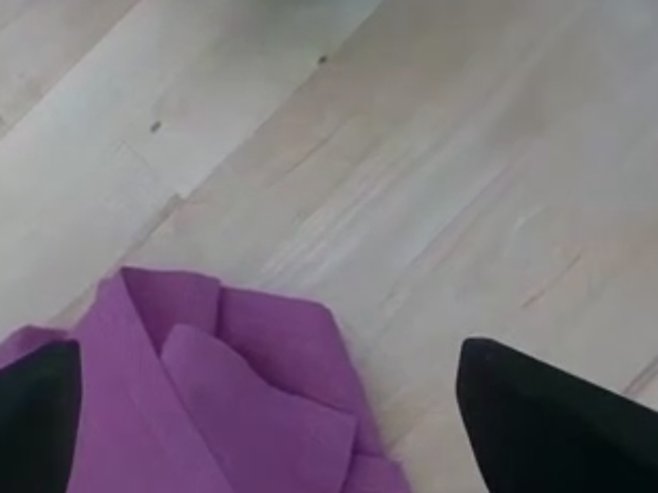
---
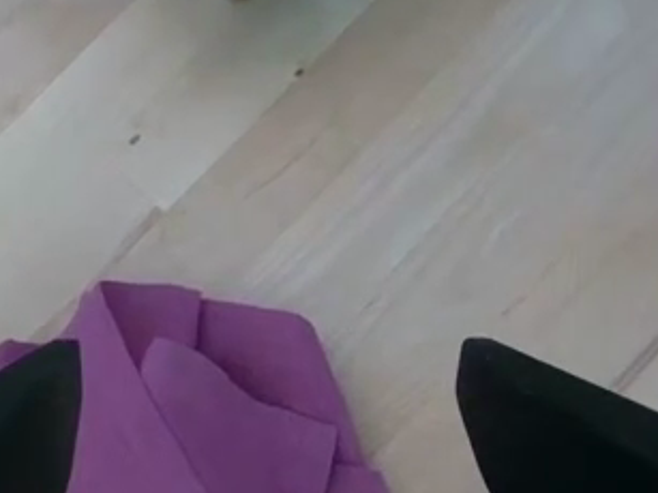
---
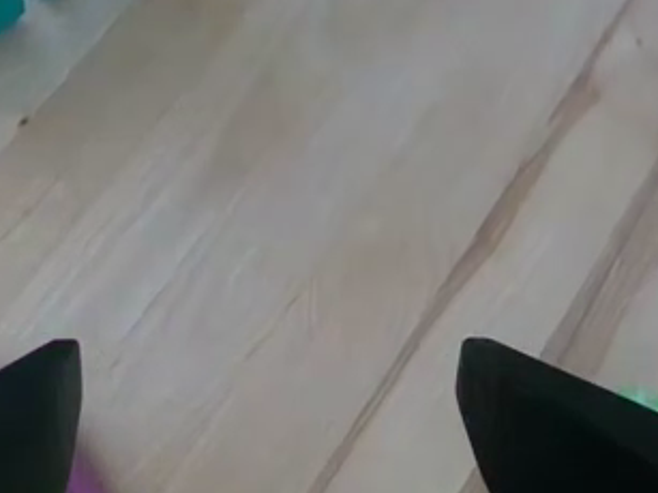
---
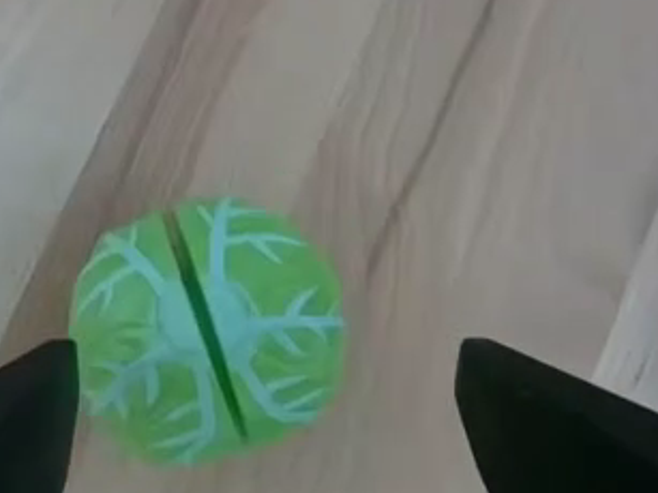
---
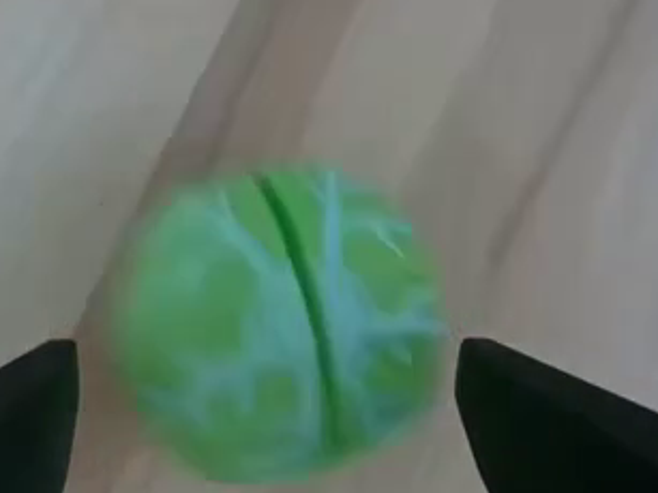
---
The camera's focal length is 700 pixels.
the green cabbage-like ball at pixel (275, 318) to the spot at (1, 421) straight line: 4 cm
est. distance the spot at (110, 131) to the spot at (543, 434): 9 cm
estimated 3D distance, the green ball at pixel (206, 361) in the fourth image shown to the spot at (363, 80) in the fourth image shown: 9 cm
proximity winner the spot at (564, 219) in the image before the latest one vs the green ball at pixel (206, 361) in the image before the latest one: the green ball at pixel (206, 361) in the image before the latest one
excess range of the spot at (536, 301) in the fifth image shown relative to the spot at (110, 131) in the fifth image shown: 3 cm
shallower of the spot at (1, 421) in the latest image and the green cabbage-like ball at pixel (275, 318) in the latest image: the spot at (1, 421) in the latest image
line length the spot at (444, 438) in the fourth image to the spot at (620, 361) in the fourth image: 5 cm
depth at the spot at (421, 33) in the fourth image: 18 cm
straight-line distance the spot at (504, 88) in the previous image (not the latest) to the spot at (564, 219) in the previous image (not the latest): 4 cm
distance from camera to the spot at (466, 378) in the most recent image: 11 cm
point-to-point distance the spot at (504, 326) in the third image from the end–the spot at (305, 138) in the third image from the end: 11 cm
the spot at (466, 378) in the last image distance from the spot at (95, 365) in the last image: 7 cm
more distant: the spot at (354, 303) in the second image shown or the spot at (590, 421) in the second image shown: the spot at (354, 303) in the second image shown
